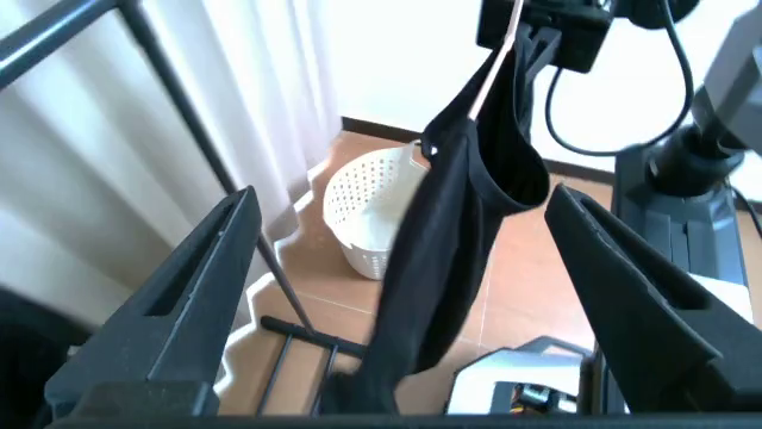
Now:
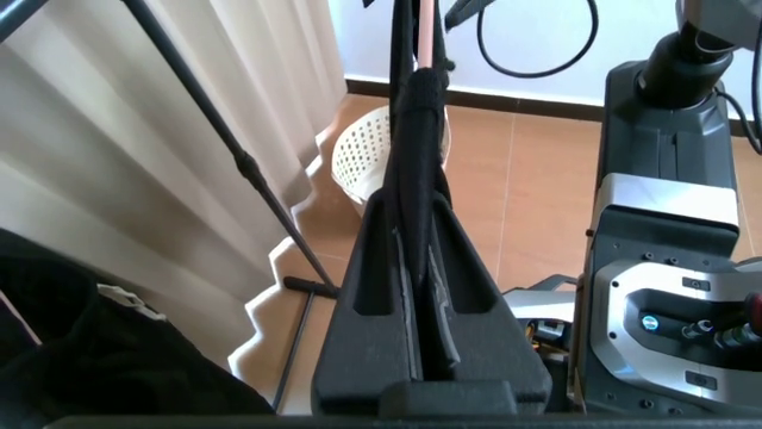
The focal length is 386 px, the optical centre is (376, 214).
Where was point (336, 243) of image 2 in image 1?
[318, 283]
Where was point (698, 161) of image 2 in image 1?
[709, 254]
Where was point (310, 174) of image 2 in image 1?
[298, 210]
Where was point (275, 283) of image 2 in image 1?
[251, 321]
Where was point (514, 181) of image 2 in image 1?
[503, 233]
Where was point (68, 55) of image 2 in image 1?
[64, 83]
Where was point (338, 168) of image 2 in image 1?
[329, 207]
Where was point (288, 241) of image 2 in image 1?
[269, 277]
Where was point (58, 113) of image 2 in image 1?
[44, 144]
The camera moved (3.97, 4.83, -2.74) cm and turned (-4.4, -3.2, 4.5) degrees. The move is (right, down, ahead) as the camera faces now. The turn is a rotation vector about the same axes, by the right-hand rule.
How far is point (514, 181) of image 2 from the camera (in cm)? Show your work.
In image 1: (503, 233)
Lens distortion: small
Without the rotation = (503, 233) rotated by (4.4, 3.2, -4.5) degrees = (527, 192)
Parallax in x = 527 - 514 = 13 px
Pixels from centre = 527 - 376 = 151 px
Depth = (focal length · move right - pixels from centre · move ahead) / parallax = (386 · 3.97 - 151 · (-2.74)) / 13 = (1532.42 - (-413.74)) / 13 = 1946.16 / 13 = 149.7 cm
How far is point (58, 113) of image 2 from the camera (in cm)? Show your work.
In image 1: (44, 144)
Lens distortion: small
Without the rotation = (44, 144) rotated by (4.4, 3.2, -4.5) degrees = (70, 142)
Parallax in y = 142 - 113 = 29 px
Pixels from centre = 142 - 214 = -72 px
Depth = (focal length · move down - pixels from centre · move ahead) / parallax = (386 · 4.83 - (-72) · (-2.74)) / 29 = (1864.38 - 197.28) / 29 = 1667.1 / 29 = 57.5 cm
